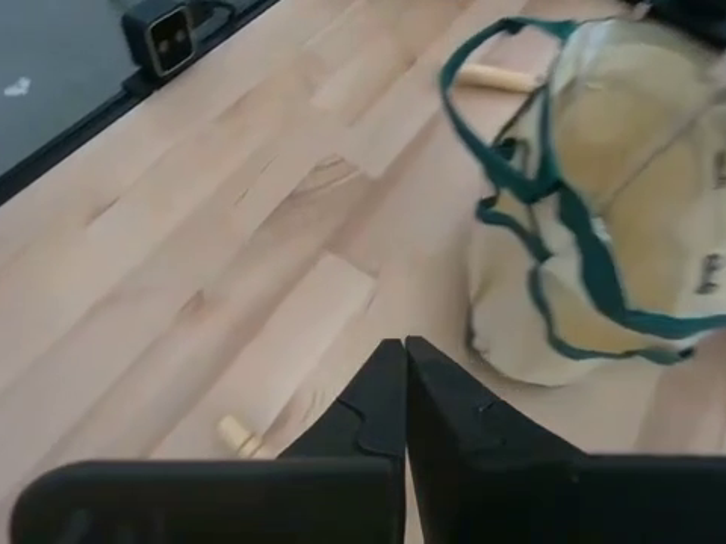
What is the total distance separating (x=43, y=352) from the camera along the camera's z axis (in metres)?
0.288

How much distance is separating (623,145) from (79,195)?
0.392 m

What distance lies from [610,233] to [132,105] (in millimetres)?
389

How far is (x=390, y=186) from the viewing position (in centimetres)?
38.9

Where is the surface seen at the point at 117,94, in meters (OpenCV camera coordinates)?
(-0.197, -0.143, 0.390)

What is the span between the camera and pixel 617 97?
1.089 ft

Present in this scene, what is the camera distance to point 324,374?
30.8 centimetres

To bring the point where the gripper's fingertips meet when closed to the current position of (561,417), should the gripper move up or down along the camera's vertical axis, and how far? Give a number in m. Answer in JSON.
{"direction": "down", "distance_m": 0.076}

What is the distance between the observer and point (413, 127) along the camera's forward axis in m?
0.423

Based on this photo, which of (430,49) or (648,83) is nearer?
(648,83)

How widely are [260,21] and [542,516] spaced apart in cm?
50.5

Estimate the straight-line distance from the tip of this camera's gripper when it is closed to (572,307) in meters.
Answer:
0.143

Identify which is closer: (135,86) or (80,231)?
(80,231)

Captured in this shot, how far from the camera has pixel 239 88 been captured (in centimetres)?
41.6

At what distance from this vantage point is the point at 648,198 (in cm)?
33.8

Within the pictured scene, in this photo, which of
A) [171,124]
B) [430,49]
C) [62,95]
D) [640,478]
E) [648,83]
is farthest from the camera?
[62,95]

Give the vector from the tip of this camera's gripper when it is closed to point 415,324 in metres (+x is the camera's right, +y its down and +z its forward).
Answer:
(0.026, 0.016, 0.225)

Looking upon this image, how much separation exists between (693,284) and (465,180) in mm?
193

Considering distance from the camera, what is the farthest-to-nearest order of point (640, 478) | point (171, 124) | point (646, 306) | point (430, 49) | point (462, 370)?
point (430, 49), point (171, 124), point (646, 306), point (462, 370), point (640, 478)

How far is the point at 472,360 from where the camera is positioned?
0.327 metres

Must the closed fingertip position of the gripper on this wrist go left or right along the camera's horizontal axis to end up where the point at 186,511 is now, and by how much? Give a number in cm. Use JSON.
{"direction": "left", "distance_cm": 2.2}

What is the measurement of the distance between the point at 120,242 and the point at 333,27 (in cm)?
29.2

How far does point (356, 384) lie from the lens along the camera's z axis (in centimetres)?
8.0

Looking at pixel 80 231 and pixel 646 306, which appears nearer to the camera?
pixel 646 306

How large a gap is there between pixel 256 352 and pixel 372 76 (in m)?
0.279

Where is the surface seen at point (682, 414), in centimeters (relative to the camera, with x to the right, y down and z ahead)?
(21.8, 9.8, 33.3)

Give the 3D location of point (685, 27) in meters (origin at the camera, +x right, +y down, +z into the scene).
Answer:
(0.358, -0.271, 0.544)
